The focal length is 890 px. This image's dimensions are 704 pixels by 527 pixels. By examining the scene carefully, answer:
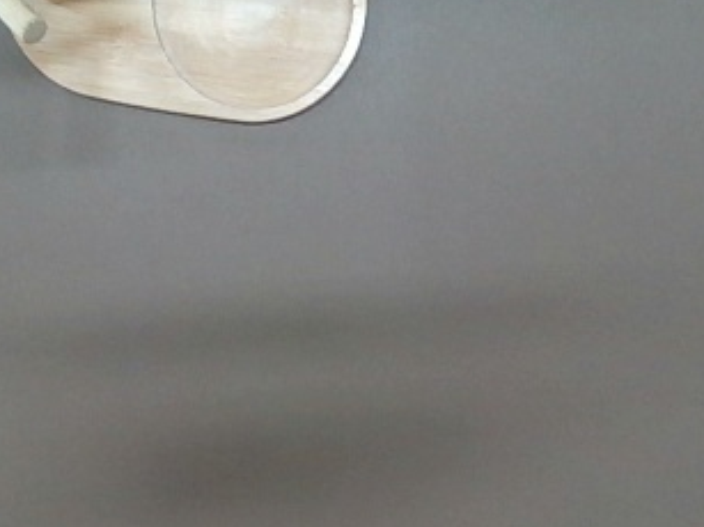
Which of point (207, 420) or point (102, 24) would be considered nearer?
point (102, 24)

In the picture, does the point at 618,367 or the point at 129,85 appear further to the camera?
the point at 618,367

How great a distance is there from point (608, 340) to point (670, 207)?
9.2 centimetres

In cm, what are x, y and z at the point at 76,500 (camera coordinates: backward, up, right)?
(-58.3, -16.1, -18.7)

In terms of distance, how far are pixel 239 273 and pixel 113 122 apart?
0.121 metres

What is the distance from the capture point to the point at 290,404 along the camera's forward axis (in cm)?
58.2

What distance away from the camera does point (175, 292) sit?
567 mm

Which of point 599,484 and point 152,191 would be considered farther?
point 599,484

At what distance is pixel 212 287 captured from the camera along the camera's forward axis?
1.862 ft

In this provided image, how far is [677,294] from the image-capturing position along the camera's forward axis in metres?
0.587

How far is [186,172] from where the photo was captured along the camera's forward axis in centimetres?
55.6

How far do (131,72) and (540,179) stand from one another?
0.260 metres

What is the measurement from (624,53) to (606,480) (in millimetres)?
277

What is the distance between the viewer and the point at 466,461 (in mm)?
595

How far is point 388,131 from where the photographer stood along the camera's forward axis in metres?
0.561

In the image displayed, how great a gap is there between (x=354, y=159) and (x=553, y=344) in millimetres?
177

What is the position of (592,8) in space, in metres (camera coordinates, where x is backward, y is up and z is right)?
(-0.558, 0.152, 0.143)

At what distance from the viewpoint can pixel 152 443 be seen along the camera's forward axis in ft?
1.904

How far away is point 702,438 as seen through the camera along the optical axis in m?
0.603

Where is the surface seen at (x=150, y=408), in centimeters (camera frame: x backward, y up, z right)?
(-57.7, -9.7, -13.4)

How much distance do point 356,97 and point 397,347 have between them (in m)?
0.160
